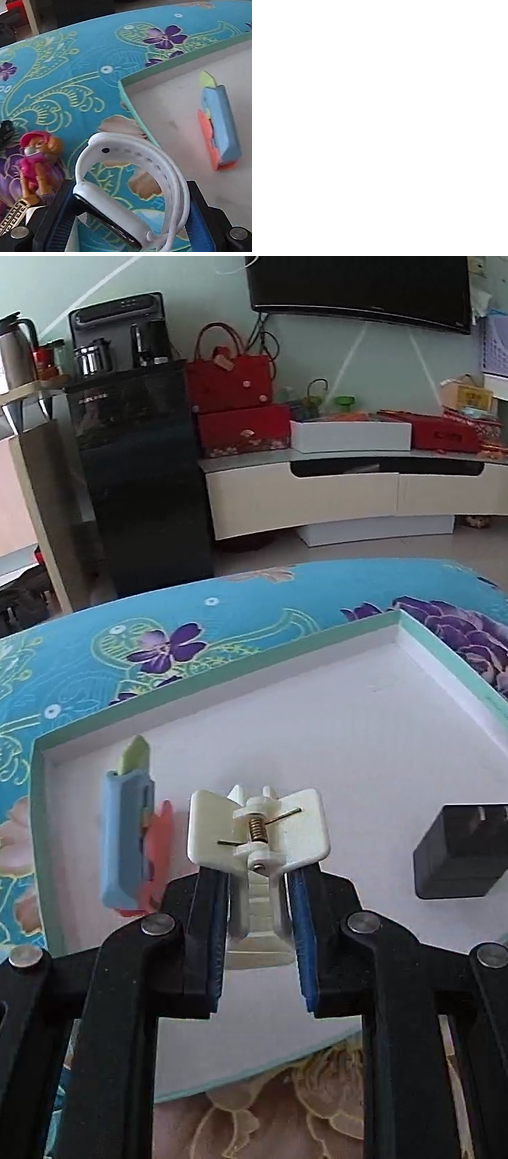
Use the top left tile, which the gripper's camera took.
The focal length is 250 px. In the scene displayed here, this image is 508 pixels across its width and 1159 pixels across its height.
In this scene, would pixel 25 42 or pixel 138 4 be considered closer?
pixel 25 42

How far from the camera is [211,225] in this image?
0.276 feet

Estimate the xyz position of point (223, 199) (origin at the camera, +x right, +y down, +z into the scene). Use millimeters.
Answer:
(86, 65, 200)

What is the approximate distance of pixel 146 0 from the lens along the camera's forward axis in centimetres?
137.9

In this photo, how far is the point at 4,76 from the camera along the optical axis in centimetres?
32.5

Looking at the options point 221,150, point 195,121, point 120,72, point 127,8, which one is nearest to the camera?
point 221,150

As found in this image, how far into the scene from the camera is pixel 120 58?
1.077 ft

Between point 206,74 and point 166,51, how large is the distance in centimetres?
12.3

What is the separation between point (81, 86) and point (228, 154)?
0.194m

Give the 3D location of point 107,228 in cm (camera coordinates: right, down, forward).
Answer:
(-0.8, 4.2, 9.5)

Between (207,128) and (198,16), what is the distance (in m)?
0.253

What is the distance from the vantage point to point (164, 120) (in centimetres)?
26.1

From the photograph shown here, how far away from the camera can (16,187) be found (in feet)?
0.750

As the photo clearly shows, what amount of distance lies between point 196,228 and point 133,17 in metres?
0.376

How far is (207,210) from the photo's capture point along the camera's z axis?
0.305ft

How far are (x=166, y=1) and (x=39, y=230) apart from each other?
60.97 inches

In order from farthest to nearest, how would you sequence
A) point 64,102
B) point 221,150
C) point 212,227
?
point 64,102, point 221,150, point 212,227

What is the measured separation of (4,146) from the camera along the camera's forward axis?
25.9 centimetres

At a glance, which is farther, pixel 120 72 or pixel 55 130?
pixel 120 72

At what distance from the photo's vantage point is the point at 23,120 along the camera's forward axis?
0.278 m

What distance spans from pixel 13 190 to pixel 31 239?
17.5 cm

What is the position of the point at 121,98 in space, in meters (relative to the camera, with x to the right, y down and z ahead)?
(-0.004, -0.030, 0.269)

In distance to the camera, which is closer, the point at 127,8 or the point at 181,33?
the point at 181,33
